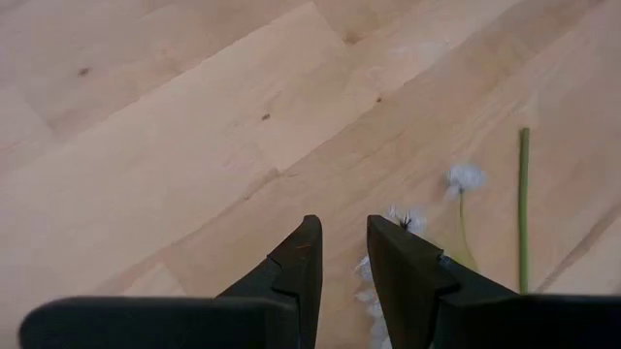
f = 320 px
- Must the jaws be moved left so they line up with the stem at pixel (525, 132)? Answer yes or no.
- no
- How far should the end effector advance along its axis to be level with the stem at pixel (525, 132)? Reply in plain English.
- Along where the gripper points, the separation between its tips and the stem at pixel (525, 132) is 6.3 inches.
